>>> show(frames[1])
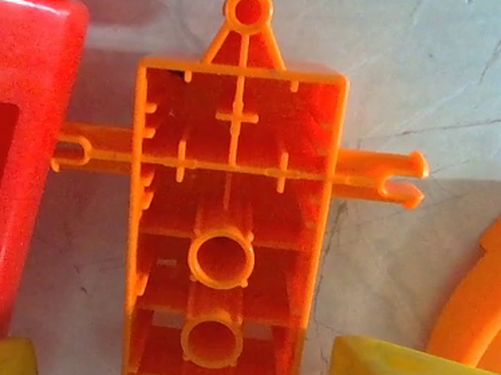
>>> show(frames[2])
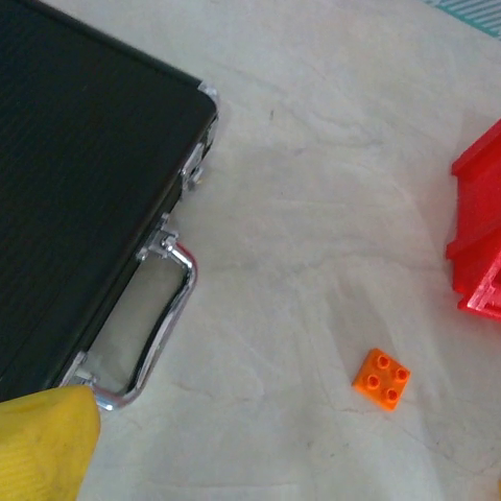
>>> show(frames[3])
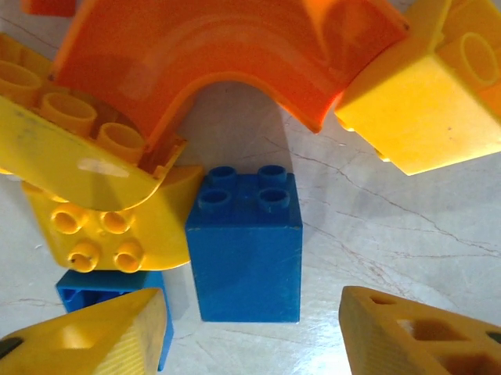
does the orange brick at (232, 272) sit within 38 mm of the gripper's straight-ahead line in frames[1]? Yes.
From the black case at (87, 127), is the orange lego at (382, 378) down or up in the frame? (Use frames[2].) Down.
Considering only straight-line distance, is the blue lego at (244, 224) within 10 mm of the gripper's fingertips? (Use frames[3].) No.
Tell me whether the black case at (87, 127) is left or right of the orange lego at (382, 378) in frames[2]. Left.
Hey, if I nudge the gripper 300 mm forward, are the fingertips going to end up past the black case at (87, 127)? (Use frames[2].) Yes.
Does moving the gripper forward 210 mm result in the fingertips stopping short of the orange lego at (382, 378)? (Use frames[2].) No.
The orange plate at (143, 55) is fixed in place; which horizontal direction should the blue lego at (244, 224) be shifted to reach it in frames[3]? Left.
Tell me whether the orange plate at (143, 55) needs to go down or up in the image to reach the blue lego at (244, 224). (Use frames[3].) Down.
